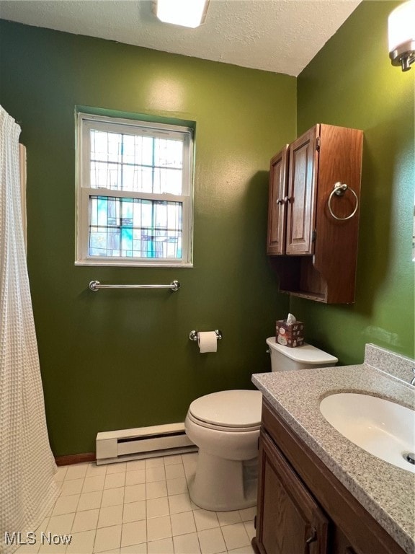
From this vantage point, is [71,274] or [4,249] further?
[71,274]

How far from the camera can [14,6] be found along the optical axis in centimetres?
134

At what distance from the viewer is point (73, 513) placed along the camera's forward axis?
129 centimetres

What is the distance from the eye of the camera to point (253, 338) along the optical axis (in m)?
1.82

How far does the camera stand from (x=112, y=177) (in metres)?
1.68

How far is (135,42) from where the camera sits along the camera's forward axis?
155cm

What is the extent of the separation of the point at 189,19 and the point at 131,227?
1098 millimetres

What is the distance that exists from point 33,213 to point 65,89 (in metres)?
0.72

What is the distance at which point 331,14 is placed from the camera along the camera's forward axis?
1.34 m

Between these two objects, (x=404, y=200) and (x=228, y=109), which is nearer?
(x=404, y=200)

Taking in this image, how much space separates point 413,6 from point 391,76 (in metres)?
0.24

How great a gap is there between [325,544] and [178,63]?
2.22 m

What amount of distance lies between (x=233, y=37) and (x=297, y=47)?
375mm

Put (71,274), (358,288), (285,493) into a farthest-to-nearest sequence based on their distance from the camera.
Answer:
(71,274)
(358,288)
(285,493)

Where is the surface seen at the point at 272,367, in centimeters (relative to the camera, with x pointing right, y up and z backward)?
(41, -56, -167)

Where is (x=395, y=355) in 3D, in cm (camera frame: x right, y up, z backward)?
(74, -31, -106)

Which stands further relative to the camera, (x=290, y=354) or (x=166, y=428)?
(x=166, y=428)

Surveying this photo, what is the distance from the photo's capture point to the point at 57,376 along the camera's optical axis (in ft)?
5.15

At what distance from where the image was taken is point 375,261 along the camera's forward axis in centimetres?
118

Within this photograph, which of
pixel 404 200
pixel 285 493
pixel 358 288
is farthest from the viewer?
pixel 358 288

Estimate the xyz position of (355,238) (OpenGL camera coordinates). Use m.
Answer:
(0.70, 0.18, -1.26)

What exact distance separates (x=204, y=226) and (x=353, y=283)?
0.91m

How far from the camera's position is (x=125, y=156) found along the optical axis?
1.70 meters
